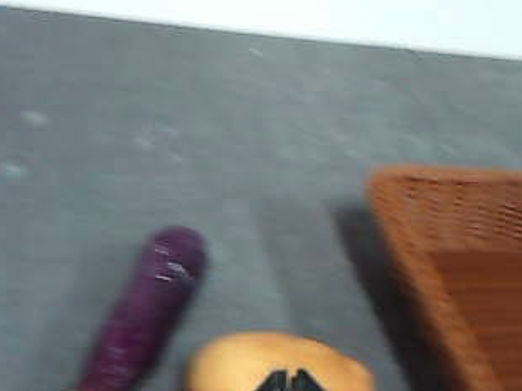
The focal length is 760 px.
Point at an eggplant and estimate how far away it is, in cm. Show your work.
Position in the image: (127, 336)
Opposite edges: (96, 336), (152, 367)
Apparent size = √((152 − 96)² + (367 − 336)²) = 64 px
True size ≈ 3.3 cm
Distance from the camera = focal length × true size ÷ apparent size = 760 × 3.3 ÷ 64 = 39.2 cm
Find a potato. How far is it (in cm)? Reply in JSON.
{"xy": [233, 373], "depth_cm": 36.3}
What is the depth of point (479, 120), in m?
0.78
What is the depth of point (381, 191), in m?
0.51
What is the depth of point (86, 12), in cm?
74.9
